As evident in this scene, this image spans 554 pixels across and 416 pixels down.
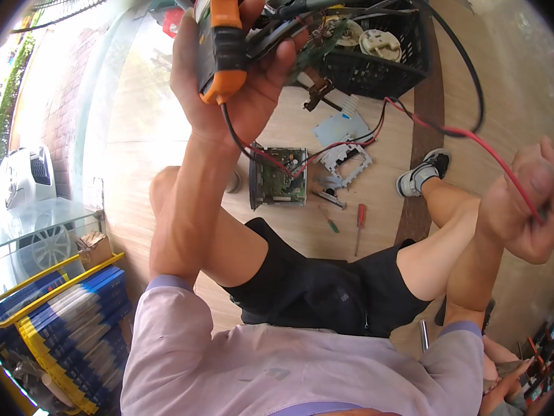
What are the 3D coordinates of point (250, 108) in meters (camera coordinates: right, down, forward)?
(-0.024, -0.091, 0.180)

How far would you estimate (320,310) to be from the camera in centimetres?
37.8

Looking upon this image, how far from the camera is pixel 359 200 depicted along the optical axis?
696mm

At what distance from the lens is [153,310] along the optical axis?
203 mm

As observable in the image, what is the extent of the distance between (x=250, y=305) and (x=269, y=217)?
1.263 feet

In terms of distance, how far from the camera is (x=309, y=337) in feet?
1.144

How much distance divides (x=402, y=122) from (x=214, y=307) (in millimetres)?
1079

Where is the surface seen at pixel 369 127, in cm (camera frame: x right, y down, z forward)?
(31.2, -27.7, 63.8)

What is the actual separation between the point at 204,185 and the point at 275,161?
49.6 centimetres

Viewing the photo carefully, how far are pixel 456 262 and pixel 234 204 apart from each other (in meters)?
0.685

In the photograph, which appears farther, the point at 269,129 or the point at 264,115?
the point at 269,129

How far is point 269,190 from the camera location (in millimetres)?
711

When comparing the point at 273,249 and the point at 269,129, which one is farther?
the point at 269,129

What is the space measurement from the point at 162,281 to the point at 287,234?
553 millimetres

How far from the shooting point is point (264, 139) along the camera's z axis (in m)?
0.730

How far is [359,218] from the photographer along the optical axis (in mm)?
698

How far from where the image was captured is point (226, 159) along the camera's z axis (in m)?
0.212

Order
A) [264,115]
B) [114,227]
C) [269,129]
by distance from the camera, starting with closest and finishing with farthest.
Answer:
[264,115]
[269,129]
[114,227]

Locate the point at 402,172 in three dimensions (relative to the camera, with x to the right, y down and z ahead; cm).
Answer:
(44.0, -12.9, 65.0)

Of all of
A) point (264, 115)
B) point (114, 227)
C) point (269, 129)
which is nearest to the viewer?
point (264, 115)

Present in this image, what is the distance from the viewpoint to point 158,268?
9.93 inches

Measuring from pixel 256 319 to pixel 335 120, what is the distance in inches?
24.89
